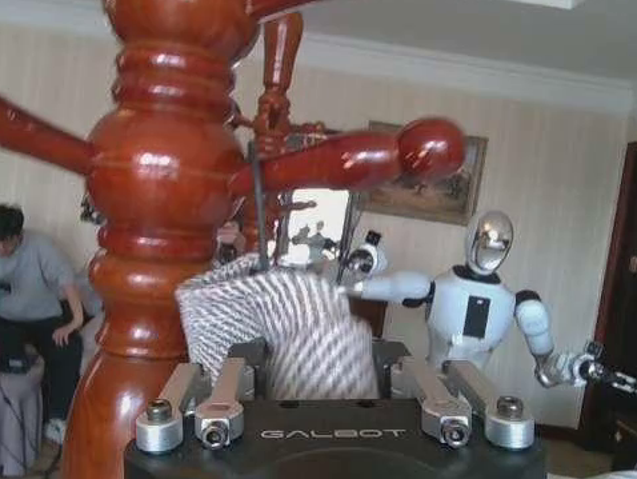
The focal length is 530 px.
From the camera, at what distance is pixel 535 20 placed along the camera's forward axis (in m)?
2.82

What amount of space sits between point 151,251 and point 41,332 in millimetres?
2939

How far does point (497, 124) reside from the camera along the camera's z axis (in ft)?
11.89

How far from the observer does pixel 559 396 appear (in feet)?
12.29

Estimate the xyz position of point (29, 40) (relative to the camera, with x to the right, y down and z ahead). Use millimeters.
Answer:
(-1936, -1335, 3384)

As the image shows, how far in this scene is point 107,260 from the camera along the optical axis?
0.884 ft

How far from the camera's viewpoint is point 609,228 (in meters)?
3.72

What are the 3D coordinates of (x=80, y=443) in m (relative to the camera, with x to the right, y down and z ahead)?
(-0.124, 0.107, 0.268)

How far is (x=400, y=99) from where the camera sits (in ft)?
11.72

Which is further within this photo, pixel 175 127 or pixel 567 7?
pixel 567 7

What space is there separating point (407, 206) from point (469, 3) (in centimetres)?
134.0

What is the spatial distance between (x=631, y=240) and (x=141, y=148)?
3.97 metres

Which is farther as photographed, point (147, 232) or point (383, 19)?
point (383, 19)

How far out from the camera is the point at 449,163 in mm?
243

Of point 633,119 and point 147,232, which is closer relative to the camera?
point 147,232

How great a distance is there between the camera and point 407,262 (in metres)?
3.63

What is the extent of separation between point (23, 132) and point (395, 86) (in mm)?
3533

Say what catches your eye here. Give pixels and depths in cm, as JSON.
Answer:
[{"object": "turned red-brown coat stand", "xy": [160, 174], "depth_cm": 25.4}]
